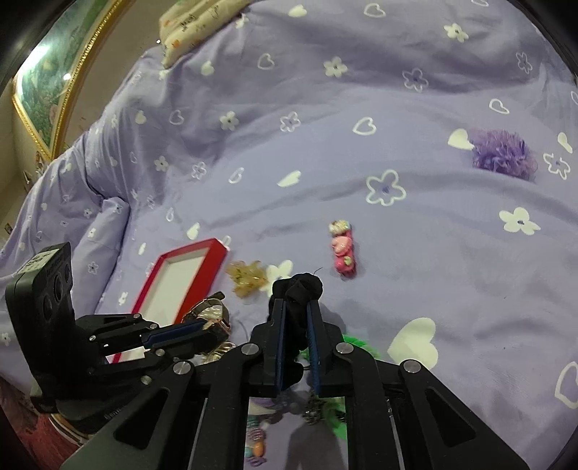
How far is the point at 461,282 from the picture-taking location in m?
0.125

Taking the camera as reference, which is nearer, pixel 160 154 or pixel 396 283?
pixel 396 283

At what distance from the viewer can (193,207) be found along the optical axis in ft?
1.466

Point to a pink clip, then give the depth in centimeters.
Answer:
[343,255], 18.7 centimeters

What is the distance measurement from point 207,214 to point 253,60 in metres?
0.336

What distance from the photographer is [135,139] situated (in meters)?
0.449

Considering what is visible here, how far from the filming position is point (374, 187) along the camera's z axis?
21.7 cm

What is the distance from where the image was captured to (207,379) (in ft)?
0.204

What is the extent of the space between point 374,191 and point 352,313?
0.423ft

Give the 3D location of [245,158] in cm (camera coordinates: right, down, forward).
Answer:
(-9.3, -17.5, 40.1)

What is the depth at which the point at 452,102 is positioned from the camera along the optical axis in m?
0.215

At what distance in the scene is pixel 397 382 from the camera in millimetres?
61

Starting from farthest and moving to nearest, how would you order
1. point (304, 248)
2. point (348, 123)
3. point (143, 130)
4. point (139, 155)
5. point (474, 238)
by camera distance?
1. point (139, 155)
2. point (143, 130)
3. point (348, 123)
4. point (304, 248)
5. point (474, 238)

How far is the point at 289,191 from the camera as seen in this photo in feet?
0.954

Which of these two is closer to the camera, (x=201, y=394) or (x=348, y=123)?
(x=201, y=394)

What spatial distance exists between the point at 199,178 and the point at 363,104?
0.379m

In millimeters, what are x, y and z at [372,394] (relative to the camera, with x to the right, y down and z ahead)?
(24, 45, 54)

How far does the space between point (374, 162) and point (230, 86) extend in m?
0.358
